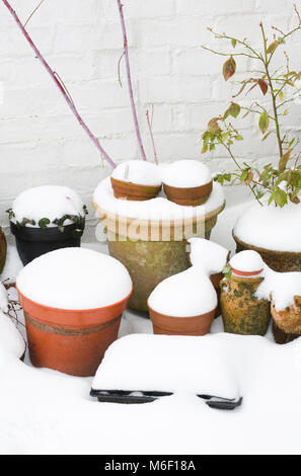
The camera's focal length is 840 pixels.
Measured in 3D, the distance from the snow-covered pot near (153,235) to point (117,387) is 0.53 meters.
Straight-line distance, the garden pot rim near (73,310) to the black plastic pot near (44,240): 0.45 meters.
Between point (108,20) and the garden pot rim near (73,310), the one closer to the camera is the garden pot rim near (73,310).
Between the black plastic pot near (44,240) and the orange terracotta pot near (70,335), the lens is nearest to the orange terracotta pot.
